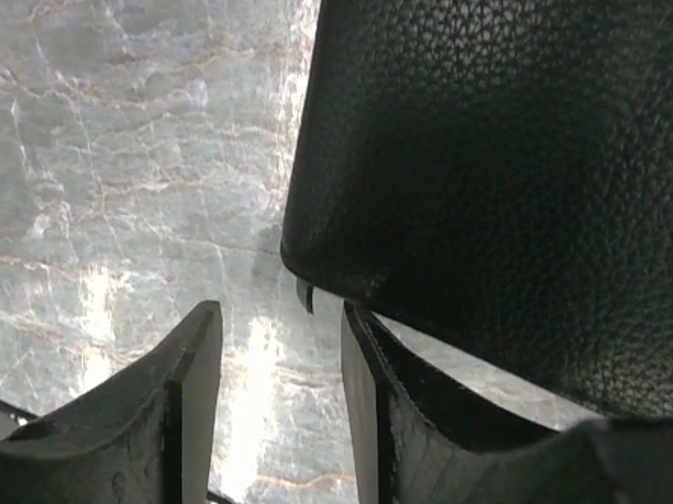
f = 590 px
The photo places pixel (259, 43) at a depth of 135 mm.
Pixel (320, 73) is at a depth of 116 mm.
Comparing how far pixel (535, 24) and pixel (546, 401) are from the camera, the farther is pixel (546, 401).
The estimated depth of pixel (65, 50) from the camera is 148 mm.
